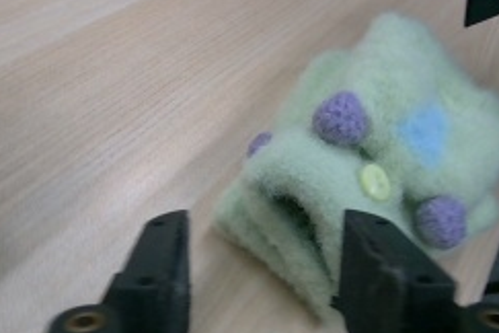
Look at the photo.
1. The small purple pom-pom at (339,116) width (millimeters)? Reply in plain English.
The true width of the small purple pom-pom at (339,116) is 15 millimeters.
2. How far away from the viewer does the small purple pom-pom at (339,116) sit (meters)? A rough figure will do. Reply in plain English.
Looking through the camera, the small purple pom-pom at (339,116) is about 0.13 meters away.
